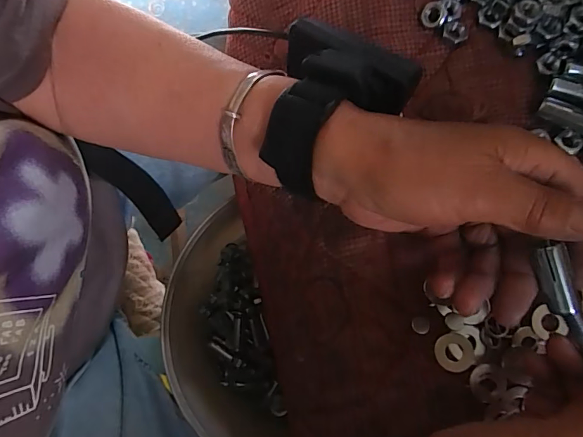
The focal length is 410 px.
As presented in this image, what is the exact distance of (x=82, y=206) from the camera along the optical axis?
25.7 centimetres

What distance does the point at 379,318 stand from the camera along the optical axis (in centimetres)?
24.6

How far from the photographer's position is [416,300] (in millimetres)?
247

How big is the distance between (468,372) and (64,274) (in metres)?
0.238

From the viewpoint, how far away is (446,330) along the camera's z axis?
9.49 inches

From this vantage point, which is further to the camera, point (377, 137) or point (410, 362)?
point (410, 362)

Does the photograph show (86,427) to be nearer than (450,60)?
No

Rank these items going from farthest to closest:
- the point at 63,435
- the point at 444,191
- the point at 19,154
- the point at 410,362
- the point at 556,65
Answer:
the point at 63,435 > the point at 556,65 > the point at 410,362 > the point at 19,154 > the point at 444,191

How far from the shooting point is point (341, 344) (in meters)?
0.246

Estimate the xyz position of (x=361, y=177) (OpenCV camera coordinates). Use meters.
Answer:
(0.031, -0.018, 0.183)

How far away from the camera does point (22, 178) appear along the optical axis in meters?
0.214

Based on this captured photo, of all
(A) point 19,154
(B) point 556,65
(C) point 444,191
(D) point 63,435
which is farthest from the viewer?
(D) point 63,435

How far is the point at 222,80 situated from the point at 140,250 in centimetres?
34.5

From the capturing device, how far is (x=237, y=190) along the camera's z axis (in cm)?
35.0

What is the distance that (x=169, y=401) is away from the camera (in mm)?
354

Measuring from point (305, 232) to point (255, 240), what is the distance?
0.245 ft

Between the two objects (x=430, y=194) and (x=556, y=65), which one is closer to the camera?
(x=430, y=194)

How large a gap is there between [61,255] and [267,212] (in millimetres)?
146

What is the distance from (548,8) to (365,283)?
0.209m

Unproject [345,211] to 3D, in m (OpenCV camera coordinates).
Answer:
(0.028, -0.003, 0.211)

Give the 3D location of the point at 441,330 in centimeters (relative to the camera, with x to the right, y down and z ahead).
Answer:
(8.9, 6.6, 24.2)

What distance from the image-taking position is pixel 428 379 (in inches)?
9.25

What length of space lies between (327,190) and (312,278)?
0.084 meters
